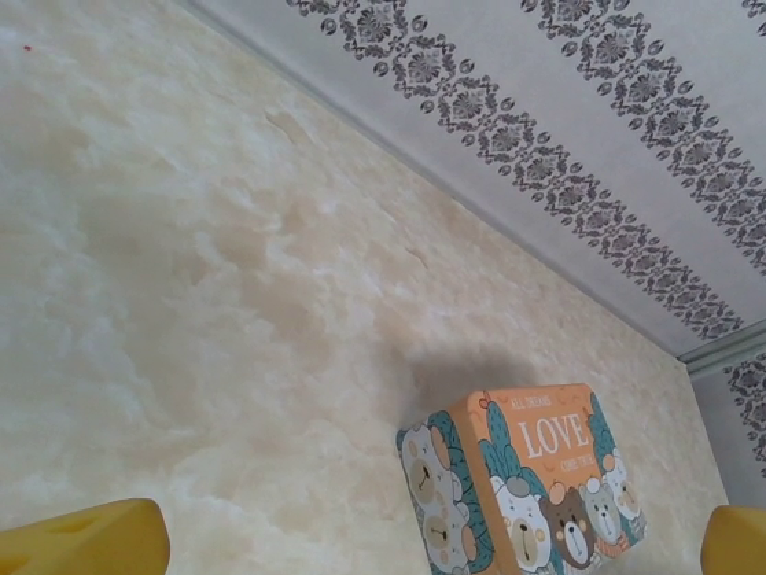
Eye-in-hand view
How far to the left or right of where the gripper is pointing is the orange box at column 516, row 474?
=> Roughly 52 mm right for the orange box.
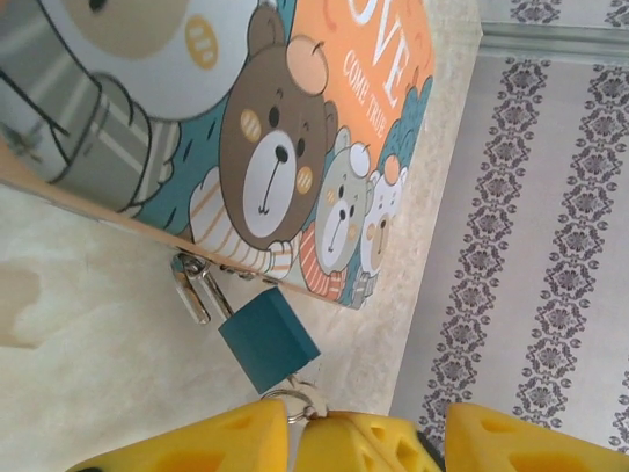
How far to the left or right of where the gripper is pointing is the box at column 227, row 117?
=> Roughly 28 mm left for the box.
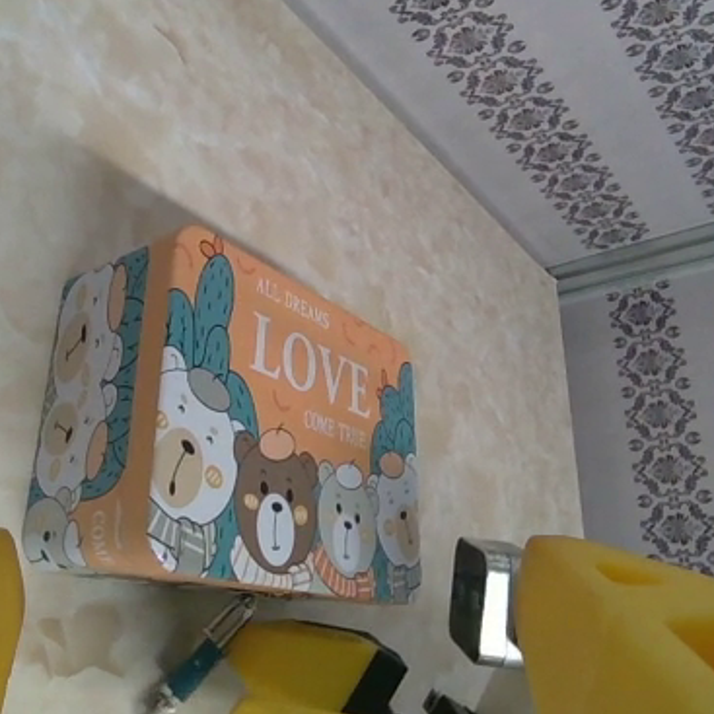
How far to the left or right of where the gripper is pointing is the box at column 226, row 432?
=> Roughly 16 mm left for the box.
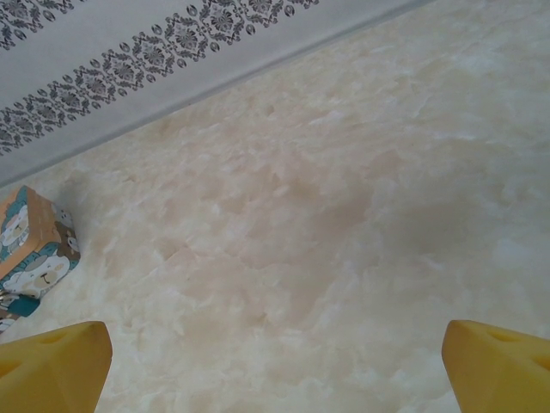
How far to the left or right of where the gripper is pointing is the box at column 39, row 251?
=> Roughly 279 mm left for the box at column 39, row 251.
